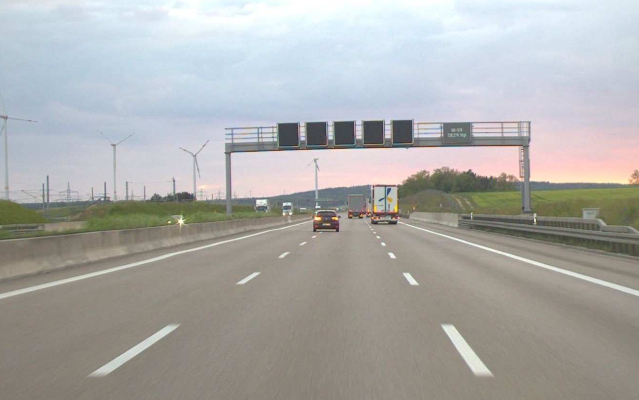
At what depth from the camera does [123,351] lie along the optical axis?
1732 centimetres

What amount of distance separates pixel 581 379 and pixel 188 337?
5.77 m

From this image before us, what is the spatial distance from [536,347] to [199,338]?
3890 millimetres

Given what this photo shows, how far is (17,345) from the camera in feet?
58.7

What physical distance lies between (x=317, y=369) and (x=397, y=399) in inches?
97.1

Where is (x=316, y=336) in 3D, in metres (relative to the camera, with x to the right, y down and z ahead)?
(-0.03, 1.57, 19.09)

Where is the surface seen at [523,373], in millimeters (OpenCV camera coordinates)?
(1878, 1581, 15042)

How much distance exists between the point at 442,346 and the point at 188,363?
10.6ft

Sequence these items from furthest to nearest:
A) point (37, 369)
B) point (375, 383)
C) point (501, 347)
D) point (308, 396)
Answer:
point (501, 347) > point (37, 369) > point (375, 383) > point (308, 396)

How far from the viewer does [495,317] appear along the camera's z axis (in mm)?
22616

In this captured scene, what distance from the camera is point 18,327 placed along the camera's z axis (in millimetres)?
20460

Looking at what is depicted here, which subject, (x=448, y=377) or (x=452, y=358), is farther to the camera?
(x=452, y=358)

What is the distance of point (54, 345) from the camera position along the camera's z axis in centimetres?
1798

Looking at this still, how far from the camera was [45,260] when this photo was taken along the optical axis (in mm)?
36573

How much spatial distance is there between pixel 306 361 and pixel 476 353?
2.01 metres

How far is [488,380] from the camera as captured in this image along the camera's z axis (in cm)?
1450

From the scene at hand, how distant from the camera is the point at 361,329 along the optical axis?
2006 centimetres

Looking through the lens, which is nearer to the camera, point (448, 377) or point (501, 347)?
point (448, 377)

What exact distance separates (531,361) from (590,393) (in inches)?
110

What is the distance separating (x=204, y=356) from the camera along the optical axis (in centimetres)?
1655

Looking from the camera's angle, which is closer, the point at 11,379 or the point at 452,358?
the point at 11,379

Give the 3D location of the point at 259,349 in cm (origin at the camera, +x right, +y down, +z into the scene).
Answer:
(-64, 157, 1744)

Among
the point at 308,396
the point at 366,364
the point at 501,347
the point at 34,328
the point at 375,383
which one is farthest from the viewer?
the point at 34,328
